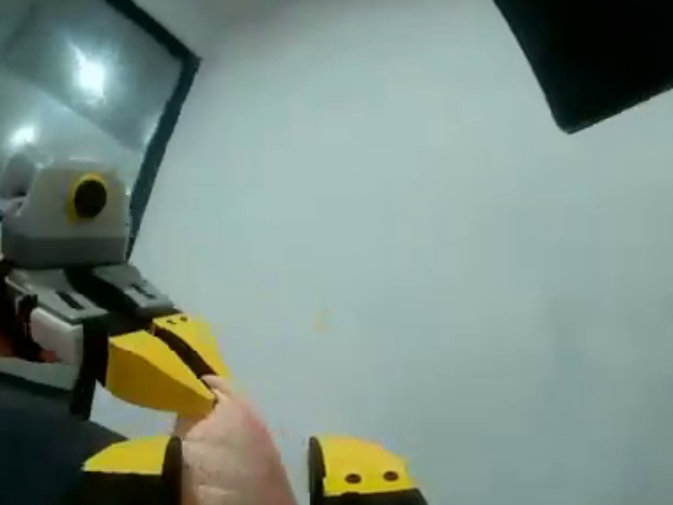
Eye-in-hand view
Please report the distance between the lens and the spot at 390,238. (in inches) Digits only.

29.7

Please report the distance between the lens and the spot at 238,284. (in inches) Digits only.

35.1

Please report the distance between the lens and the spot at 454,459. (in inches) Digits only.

20.9

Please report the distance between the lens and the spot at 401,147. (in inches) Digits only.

32.4

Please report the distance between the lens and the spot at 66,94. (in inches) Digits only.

38.0

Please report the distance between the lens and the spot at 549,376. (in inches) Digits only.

20.2

